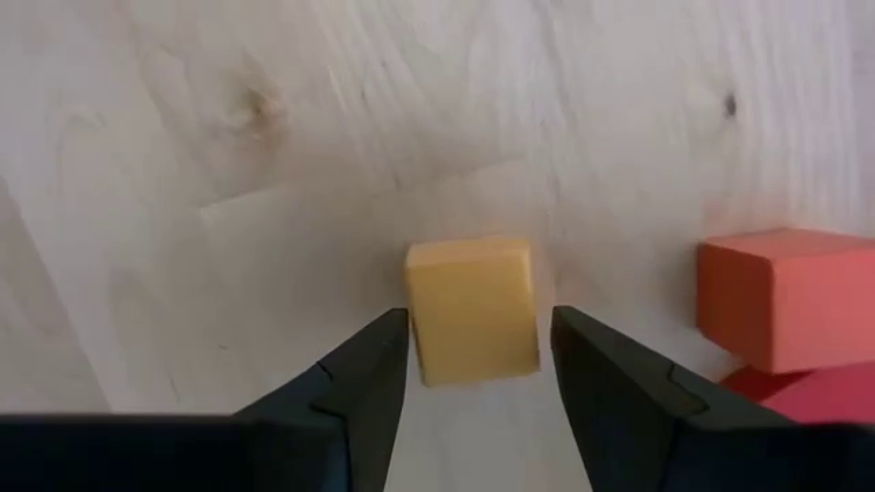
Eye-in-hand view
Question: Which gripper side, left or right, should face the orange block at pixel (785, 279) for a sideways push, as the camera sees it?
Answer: right

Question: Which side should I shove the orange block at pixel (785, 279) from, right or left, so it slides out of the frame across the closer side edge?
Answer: left

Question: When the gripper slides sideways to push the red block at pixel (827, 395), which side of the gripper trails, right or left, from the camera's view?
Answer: left

